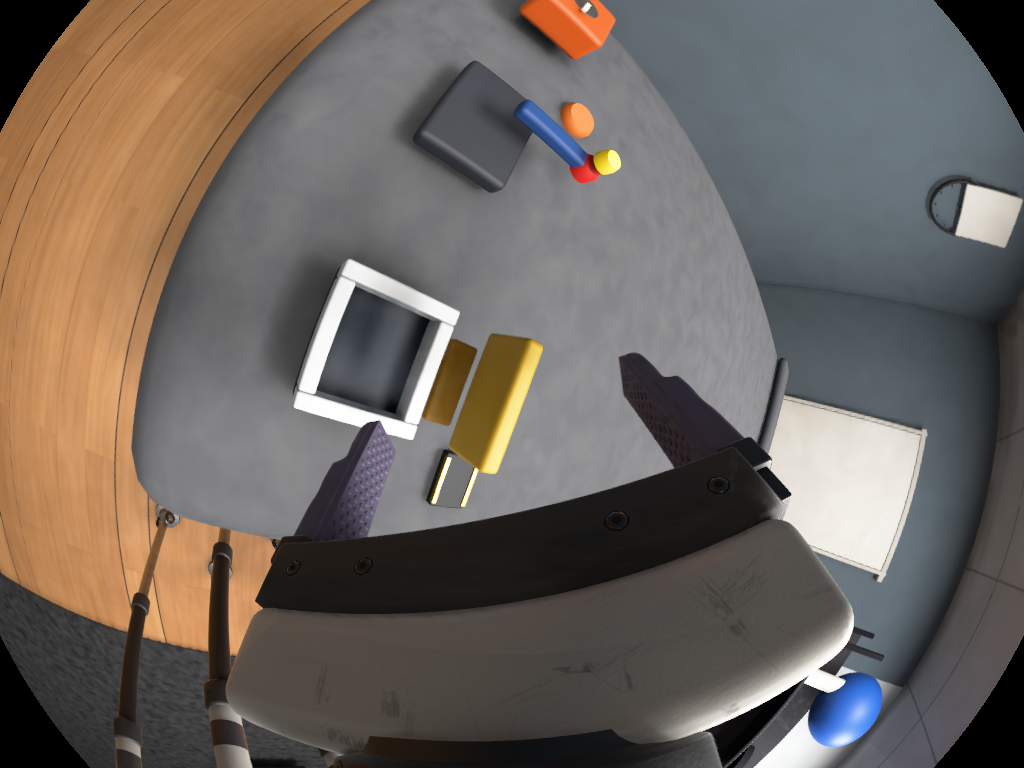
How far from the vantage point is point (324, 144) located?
0.19 m

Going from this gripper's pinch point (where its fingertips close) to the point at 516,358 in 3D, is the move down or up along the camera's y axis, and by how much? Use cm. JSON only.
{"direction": "up", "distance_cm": 2.3}

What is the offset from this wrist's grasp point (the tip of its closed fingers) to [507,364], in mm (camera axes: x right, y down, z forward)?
(3, -21, 23)

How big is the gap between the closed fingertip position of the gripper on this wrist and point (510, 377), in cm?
2.3

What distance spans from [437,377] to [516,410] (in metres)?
0.05

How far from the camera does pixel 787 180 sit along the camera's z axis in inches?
56.79

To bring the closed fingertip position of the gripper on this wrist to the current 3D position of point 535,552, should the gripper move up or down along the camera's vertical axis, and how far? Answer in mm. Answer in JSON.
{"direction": "down", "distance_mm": 18}

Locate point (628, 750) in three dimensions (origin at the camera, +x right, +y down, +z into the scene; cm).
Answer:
(1.3, 4.2, 2.1)

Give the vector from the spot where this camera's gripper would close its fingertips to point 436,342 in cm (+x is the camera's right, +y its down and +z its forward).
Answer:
(-4.8, -4.0, 8.4)

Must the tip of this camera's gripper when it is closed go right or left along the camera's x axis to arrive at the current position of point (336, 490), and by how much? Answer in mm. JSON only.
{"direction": "left", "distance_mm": 57}

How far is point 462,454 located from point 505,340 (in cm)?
6.5

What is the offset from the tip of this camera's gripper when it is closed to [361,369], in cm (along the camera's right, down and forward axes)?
(-10.3, -2.1, 7.9)

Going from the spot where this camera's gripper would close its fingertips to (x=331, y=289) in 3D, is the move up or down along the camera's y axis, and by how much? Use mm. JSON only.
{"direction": "up", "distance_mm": 73}

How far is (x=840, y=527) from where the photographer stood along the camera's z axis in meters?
1.59

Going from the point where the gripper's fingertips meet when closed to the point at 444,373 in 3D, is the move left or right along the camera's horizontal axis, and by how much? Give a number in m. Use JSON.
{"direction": "left", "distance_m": 0.033}

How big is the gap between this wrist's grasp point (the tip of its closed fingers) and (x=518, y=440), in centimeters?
22.1

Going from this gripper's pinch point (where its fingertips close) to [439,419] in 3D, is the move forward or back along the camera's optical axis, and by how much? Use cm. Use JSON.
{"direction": "forward", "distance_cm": 4.5}

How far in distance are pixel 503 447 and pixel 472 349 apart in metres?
0.06

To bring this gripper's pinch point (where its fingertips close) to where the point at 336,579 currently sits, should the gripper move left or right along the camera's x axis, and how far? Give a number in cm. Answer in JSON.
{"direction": "left", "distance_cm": 3.1}

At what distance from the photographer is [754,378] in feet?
3.27
